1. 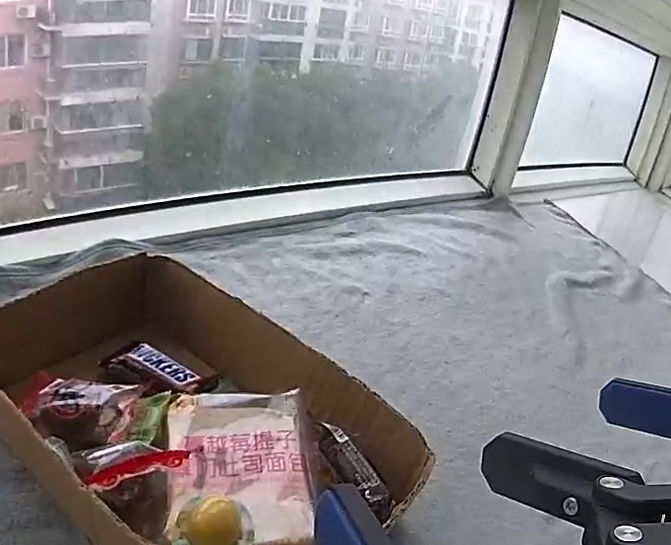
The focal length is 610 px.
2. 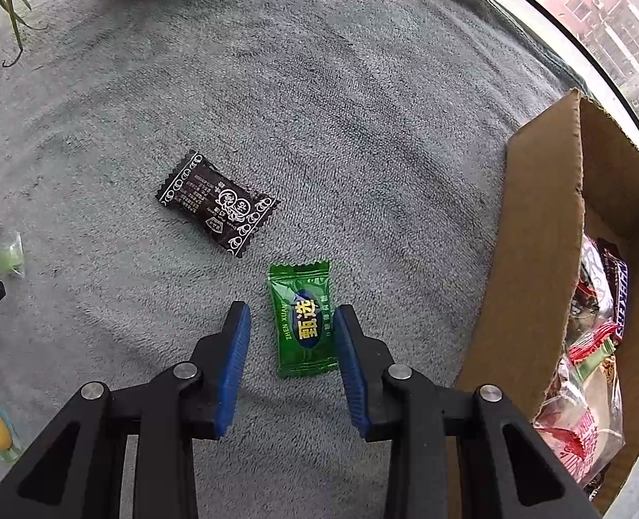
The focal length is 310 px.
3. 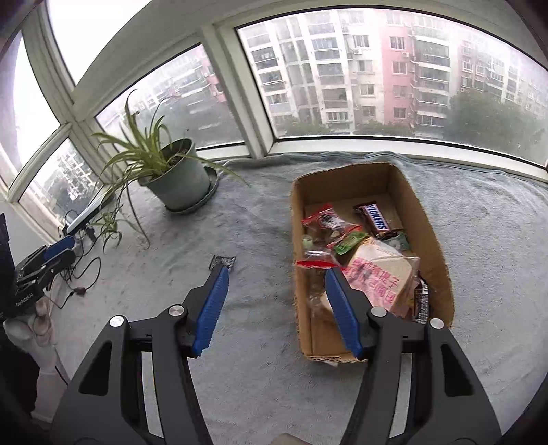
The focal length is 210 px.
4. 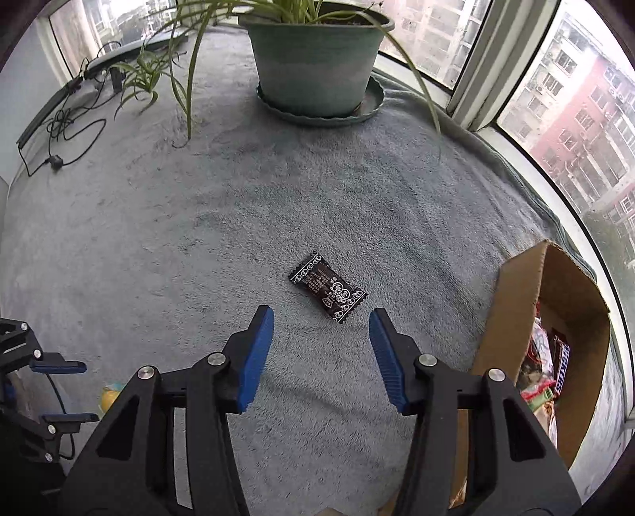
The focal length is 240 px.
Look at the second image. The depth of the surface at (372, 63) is 146 millimeters.
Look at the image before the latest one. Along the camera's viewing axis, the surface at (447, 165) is 322 millimeters out.
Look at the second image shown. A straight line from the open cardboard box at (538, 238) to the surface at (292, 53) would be 150 millimeters long.
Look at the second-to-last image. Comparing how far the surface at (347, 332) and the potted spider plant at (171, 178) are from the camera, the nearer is the surface at (347, 332).
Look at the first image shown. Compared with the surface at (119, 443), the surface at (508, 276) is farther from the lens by 417 millimeters.
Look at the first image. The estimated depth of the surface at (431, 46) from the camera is 725 millimeters.
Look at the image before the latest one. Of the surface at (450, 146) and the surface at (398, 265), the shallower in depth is the surface at (398, 265).
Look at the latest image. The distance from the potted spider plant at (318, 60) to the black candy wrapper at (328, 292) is 190 millimeters.
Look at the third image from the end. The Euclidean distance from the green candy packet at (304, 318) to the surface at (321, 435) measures 56 millimeters.
